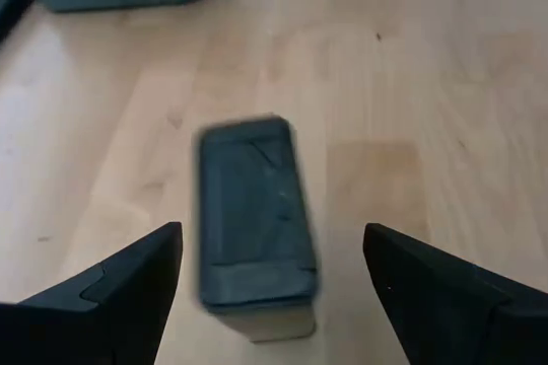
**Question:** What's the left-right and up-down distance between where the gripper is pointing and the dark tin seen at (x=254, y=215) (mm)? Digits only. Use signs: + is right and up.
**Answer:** -7, 19

